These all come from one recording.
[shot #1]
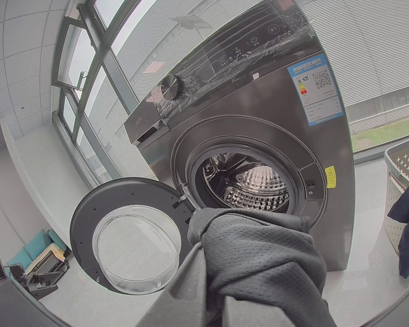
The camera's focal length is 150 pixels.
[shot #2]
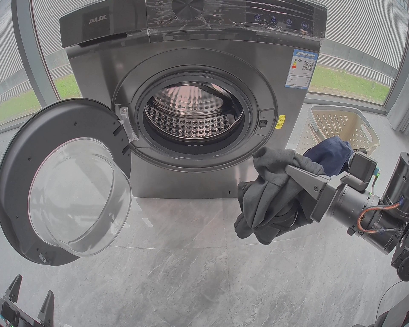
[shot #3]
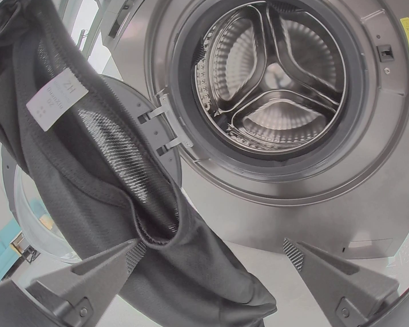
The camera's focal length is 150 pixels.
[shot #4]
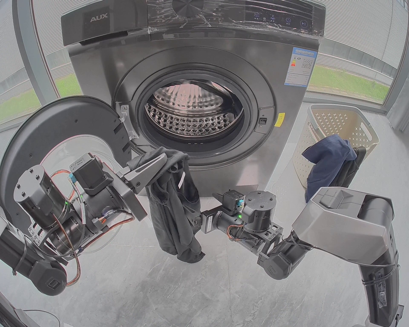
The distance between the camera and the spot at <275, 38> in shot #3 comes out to 33 cm.
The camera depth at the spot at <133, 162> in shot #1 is 209 cm.
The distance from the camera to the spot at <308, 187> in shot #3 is 23 cm.
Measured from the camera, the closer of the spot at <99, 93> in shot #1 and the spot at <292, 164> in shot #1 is the spot at <292, 164> in shot #1.
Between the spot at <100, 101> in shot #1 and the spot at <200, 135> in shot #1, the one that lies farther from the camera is the spot at <100, 101> in shot #1.
